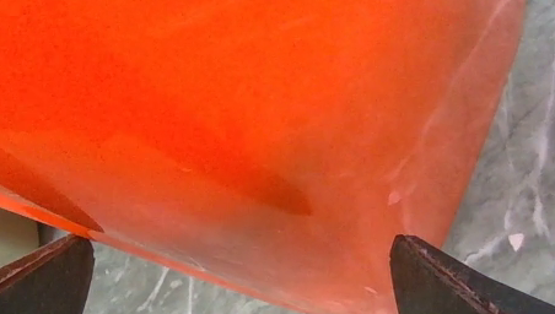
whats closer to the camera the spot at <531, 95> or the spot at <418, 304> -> spot at <418, 304>
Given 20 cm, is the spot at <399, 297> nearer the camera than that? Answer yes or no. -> yes
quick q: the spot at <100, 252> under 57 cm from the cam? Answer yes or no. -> yes
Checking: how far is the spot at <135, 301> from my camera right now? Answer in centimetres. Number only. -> 36.6
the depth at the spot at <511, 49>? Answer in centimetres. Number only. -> 32.8
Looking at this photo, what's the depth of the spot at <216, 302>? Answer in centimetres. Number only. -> 34.1
